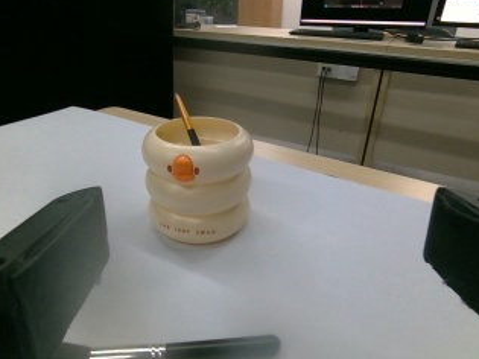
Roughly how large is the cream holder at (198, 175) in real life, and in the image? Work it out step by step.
Actual size ≈ 12.7 cm
Edge pixels: (197, 117), (197, 242)
Apparent size = 242 - 117 = 125 px
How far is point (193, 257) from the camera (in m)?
0.30
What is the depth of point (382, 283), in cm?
27.5
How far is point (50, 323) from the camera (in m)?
0.06
